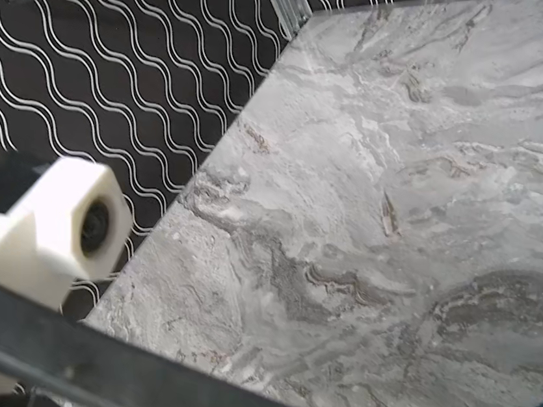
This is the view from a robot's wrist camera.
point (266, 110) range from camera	632 mm
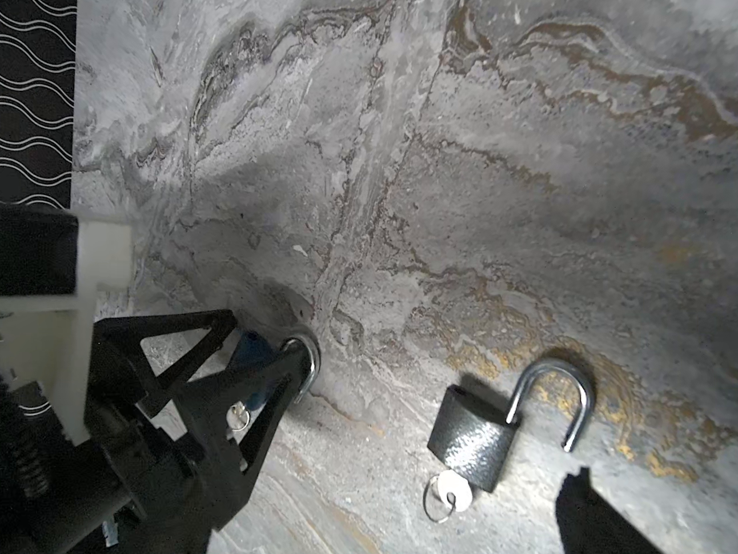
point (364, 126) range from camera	211 mm
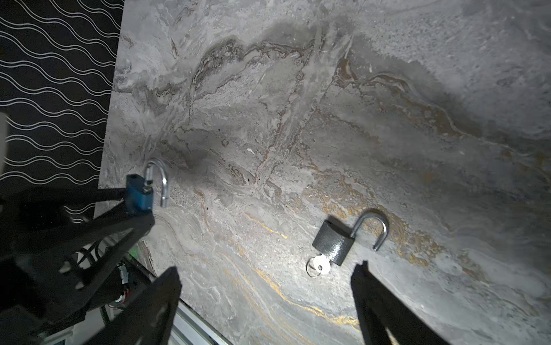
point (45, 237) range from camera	129 mm
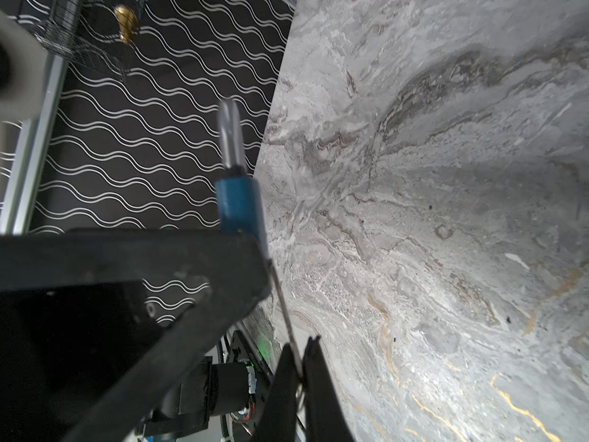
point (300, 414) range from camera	281 mm
